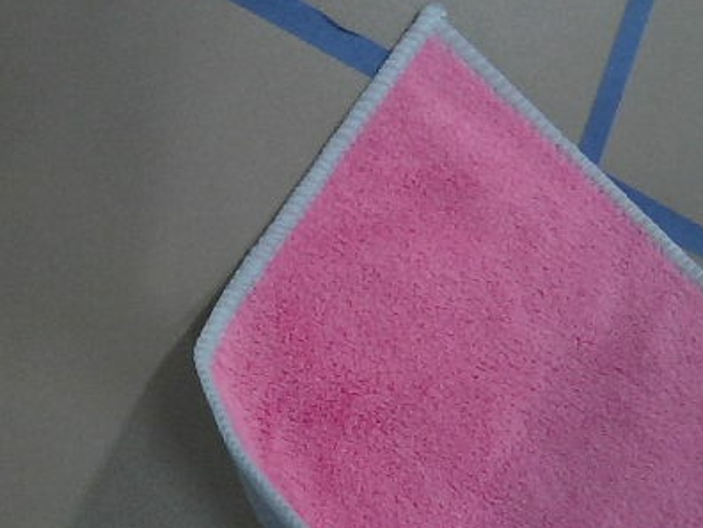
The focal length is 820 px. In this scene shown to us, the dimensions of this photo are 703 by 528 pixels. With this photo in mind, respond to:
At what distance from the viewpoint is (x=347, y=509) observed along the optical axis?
249 mm

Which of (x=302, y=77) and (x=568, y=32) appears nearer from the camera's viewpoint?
(x=302, y=77)

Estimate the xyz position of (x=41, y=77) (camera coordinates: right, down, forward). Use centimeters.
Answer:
(-8.1, -4.9, 21.3)

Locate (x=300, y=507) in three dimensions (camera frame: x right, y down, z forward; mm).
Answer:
(-15, 72, 242)

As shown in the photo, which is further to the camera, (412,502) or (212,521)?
(412,502)

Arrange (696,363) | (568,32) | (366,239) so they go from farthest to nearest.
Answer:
1. (696,363)
2. (568,32)
3. (366,239)

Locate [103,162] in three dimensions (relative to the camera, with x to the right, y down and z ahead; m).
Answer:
(-0.067, -0.027, 0.220)

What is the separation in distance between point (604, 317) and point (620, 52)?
91 mm

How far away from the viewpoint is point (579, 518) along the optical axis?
28.5 cm

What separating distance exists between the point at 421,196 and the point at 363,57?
46 millimetres

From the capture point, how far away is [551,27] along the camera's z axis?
0.905 ft

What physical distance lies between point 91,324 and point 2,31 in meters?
0.079

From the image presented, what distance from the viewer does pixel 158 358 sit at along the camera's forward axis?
0.744ft

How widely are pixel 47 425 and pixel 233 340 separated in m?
0.055

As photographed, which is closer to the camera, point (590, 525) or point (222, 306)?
point (222, 306)

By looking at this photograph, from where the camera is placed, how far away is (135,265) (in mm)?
224

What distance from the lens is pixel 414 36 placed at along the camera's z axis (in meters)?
0.255

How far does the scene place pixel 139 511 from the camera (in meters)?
0.226

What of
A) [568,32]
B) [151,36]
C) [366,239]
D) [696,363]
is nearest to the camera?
[151,36]

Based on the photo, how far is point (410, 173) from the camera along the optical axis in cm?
25.6

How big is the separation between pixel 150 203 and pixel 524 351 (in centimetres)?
13.1

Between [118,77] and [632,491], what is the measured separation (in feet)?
0.722

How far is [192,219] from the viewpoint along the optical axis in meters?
0.230
